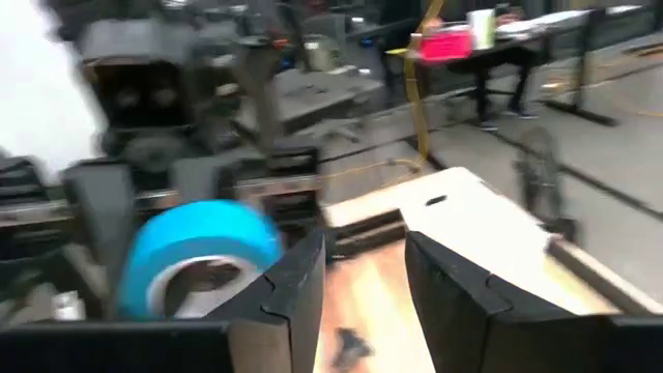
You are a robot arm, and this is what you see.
The estimated depth of the spot at x=218, y=275 from the camera is 0.11 m.
Of the spot at x=401, y=36 and the spot at x=151, y=125, the one with the larger depth is the spot at x=401, y=36.
The spot at x=522, y=61 lies at roughly 2.65 m from the camera.
